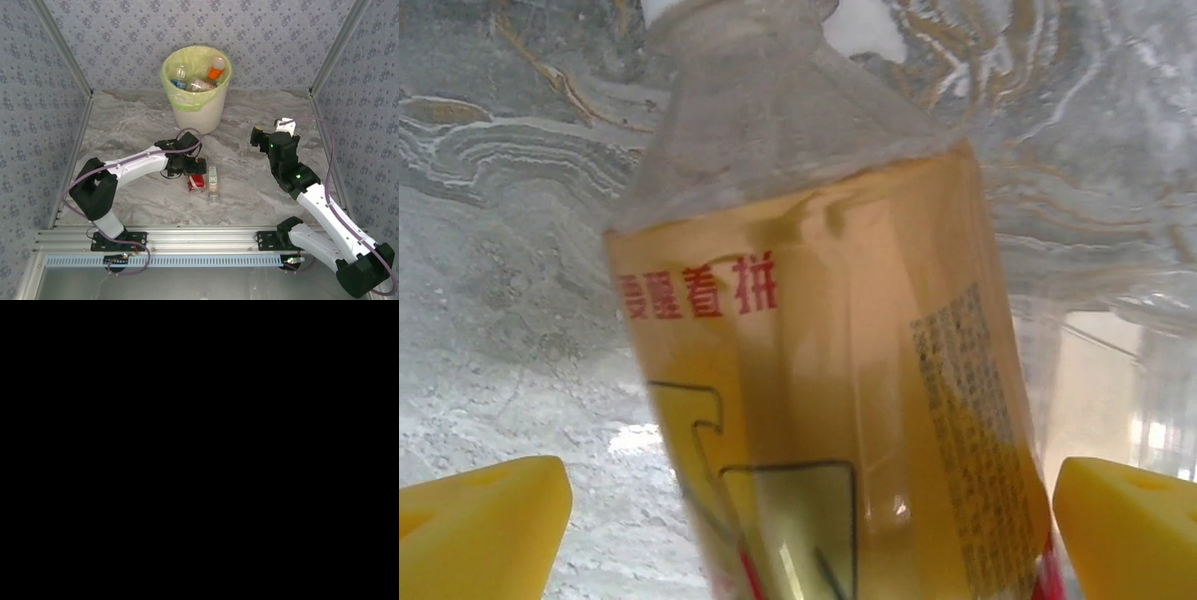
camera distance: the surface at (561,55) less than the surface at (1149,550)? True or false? false
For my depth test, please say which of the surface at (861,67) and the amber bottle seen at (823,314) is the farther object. The more distant is the surface at (861,67).
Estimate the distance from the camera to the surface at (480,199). Estimated at 11.0 cm.
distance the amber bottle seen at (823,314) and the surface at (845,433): About 1.6 cm apart.
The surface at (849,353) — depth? The depth is 6.2 cm.
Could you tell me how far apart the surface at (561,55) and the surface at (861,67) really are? About 6.7 cm, straight-line.
